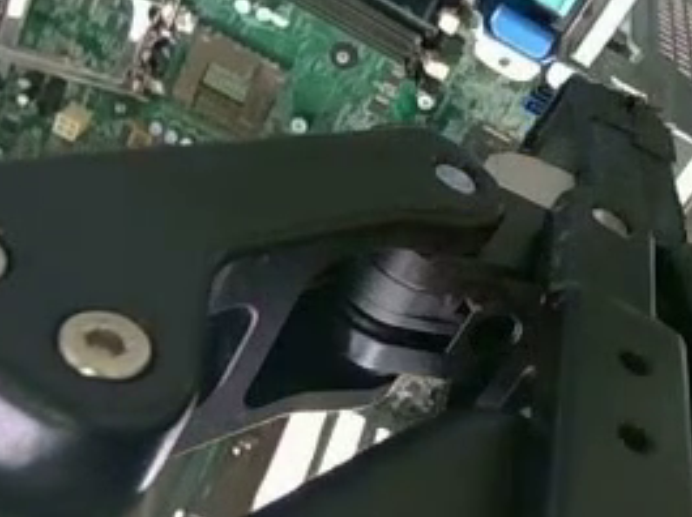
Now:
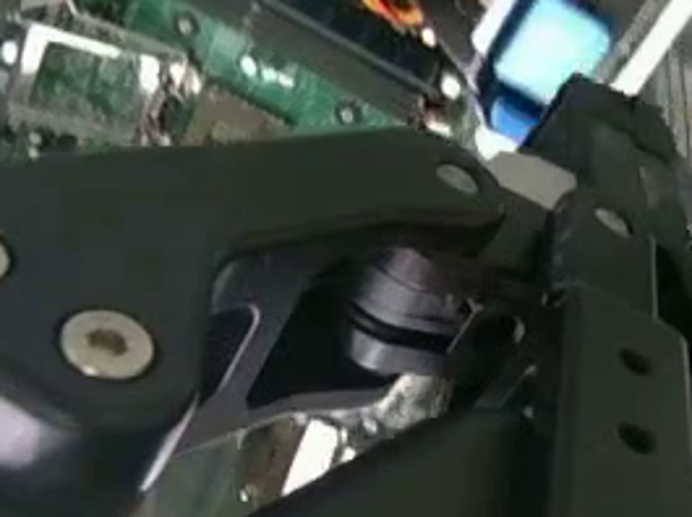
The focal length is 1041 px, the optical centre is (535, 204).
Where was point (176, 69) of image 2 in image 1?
[168, 9]
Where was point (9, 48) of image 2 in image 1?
out of view
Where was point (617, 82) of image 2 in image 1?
out of view
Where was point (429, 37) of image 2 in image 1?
out of view
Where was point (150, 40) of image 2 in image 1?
out of view
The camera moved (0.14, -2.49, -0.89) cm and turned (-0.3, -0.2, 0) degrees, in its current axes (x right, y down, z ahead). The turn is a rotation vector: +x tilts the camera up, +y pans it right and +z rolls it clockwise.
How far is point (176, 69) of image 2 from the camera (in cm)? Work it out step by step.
Same point in image 1: (168, 9)
Lens distortion: small
Without the rotation = (168, 9) rotated by (0.3, 0.2, 0) degrees = (172, 4)
Shift in y = 4 − 69 = -65 px
Pixels from centre = 4 − 204 = -200 px
Depth = (focal length × move down − pixels from centre × move ahead) ÷ shift = (1041 × (-2.49) − (-200) × (-0.89)) ÷ (-65) = (-2592.09 − 178) ÷ (-65) = -2770.09 ÷ (-65) = 42.6 cm
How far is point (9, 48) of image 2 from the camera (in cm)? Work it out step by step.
Same point in image 1: out of view, so can't triangulate
Depth ≈ 40.9 cm
